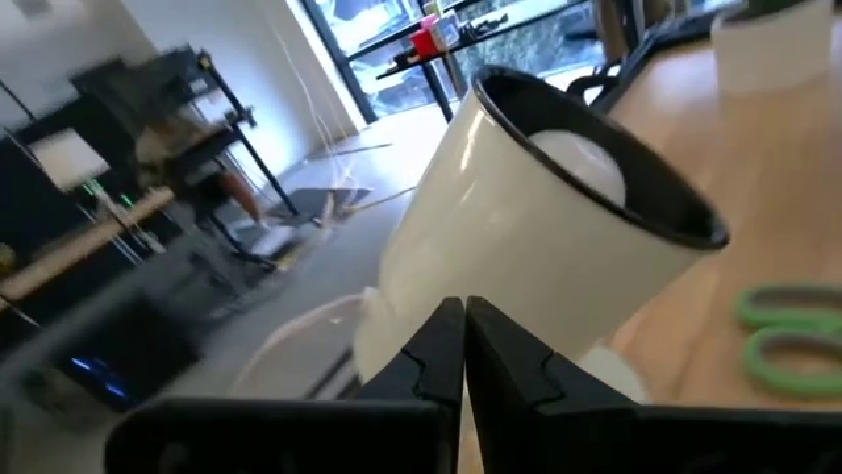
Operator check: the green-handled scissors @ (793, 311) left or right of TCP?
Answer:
Right
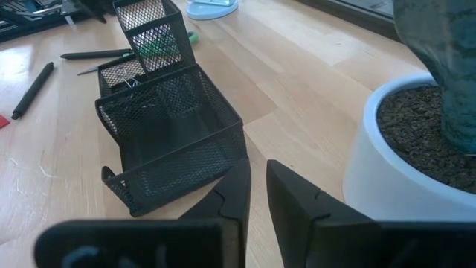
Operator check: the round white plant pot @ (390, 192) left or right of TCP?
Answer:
Right
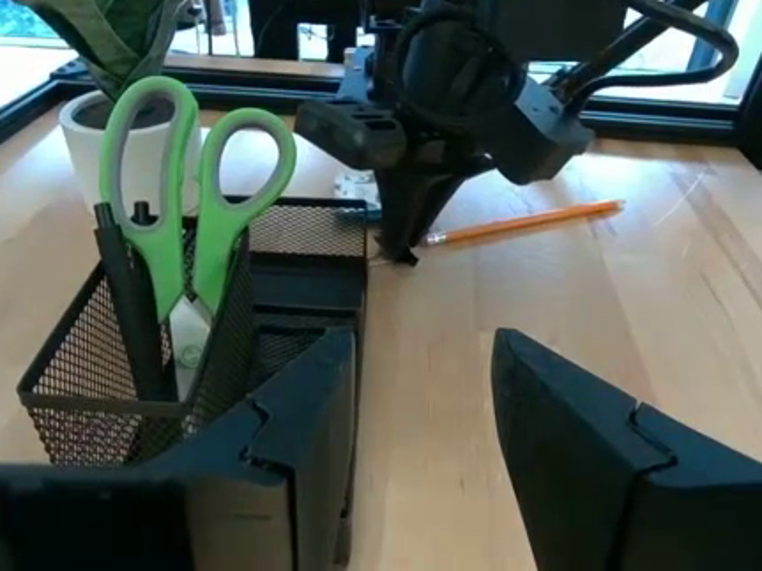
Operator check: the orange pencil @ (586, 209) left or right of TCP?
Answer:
Right
